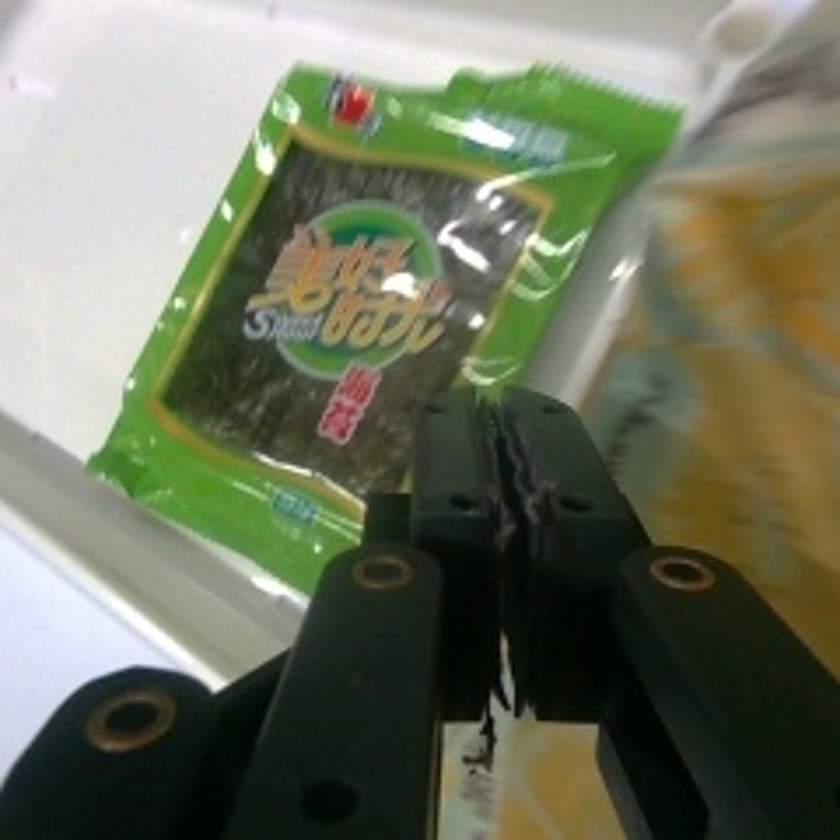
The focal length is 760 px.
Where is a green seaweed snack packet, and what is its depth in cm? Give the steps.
Position in the image: (414, 201)
Endpoints: (237, 547), (494, 77)
Size in the image = √((494 − 237)² + (547 − 77)²) = 536 px
Physical size ≈ 14.7 cm
Distance from the camera = focal length × physical size / size in the image = 760 × 14.7 / 536 = 20.8 cm
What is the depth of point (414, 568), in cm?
7.4
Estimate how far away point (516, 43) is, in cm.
23.2
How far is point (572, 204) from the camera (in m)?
0.195
